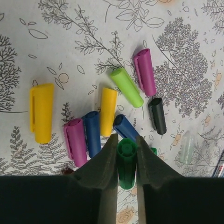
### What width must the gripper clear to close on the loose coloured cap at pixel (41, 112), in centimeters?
The real width of the loose coloured cap at pixel (41, 112) is roughly 1.5 cm.

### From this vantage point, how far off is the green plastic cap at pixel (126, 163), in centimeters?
Looking through the camera, the green plastic cap at pixel (126, 163) is about 11.6 cm away.

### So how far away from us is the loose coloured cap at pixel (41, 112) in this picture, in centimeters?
In camera coordinates, the loose coloured cap at pixel (41, 112) has a depth of 13.1 cm.

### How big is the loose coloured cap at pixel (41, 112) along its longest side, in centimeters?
The object referred to as the loose coloured cap at pixel (41, 112) is roughly 4.1 cm long.

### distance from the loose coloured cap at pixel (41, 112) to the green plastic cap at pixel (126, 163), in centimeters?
From the loose coloured cap at pixel (41, 112) to the green plastic cap at pixel (126, 163) it is 6.6 cm.

